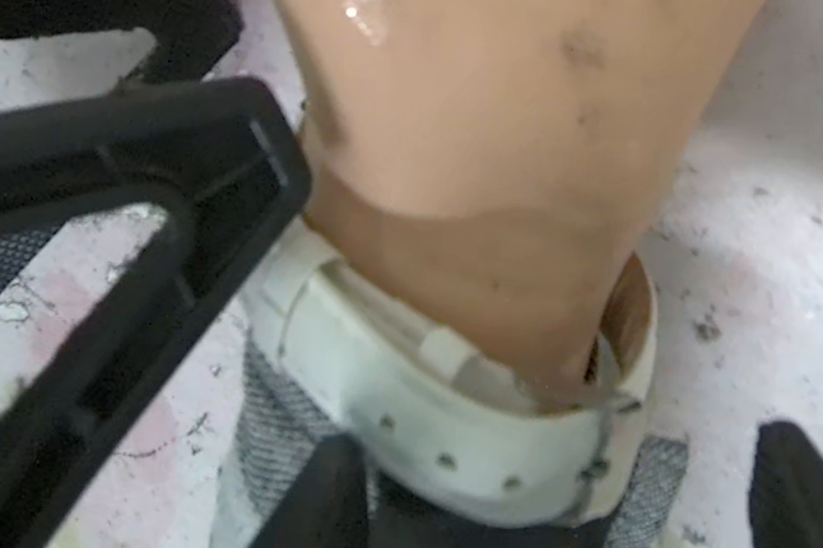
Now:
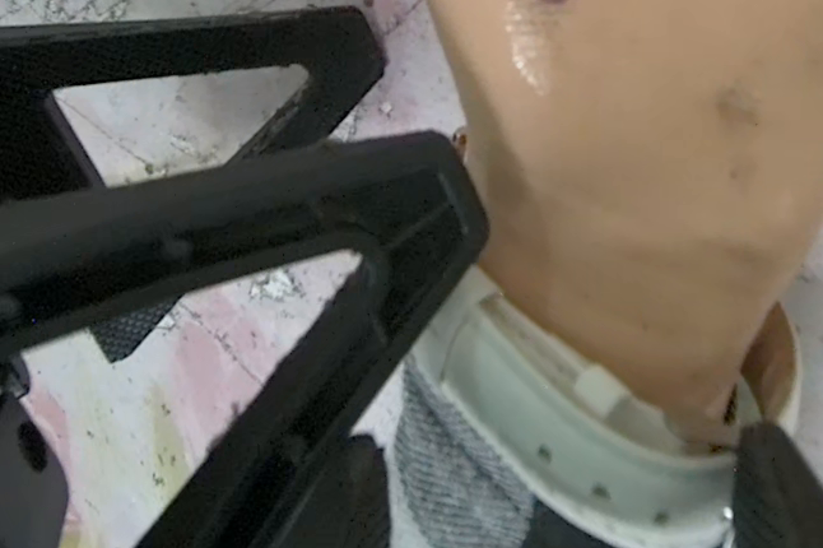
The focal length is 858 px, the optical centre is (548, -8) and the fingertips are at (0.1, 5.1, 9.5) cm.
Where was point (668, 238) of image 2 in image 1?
[515, 191]
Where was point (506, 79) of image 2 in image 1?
[337, 27]
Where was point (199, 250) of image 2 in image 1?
out of view
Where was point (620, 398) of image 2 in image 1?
[467, 359]
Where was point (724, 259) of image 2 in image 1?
[573, 211]
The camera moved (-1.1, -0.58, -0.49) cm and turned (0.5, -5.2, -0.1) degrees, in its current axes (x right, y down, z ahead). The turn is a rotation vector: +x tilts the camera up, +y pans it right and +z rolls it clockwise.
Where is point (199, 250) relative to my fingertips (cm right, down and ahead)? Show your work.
Same point in image 1: out of view, so can't triangulate
Depth ≈ 9.1 cm
Right of the camera = (x - centre x) × depth / focal length = (199 - 548) × 9.1 / 858 = -3.7 cm
Down from the camera = (y - centre y) × depth / focal length = (250 - (-8)) × 9.1 / 858 = 2.7 cm
From the fingertips = (right, down, depth) - fingertips = (-3.7, 2.7, 9.1) - (0.1, 5.1, 9.5) = (-3.8, -2.4, -0.4) cm
Would closing now pinch that exact spot? no
